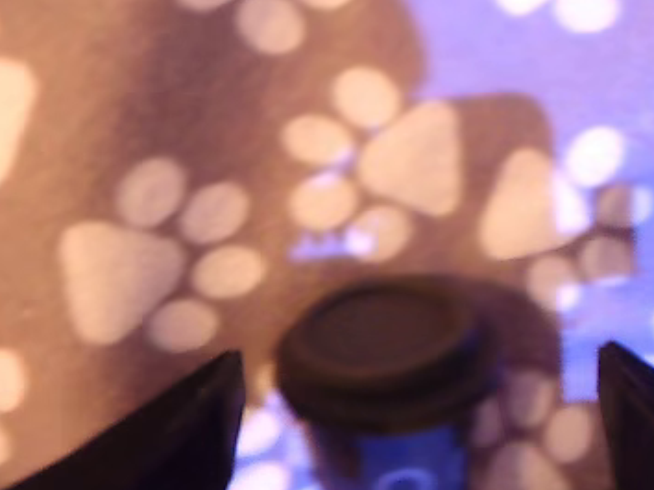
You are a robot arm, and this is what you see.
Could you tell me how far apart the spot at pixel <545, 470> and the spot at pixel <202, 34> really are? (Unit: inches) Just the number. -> 4.0
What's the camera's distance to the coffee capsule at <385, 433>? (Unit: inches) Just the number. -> 4.8
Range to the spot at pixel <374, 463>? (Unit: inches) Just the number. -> 5.0
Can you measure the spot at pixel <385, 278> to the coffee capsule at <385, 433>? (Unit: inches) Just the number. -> 1.4
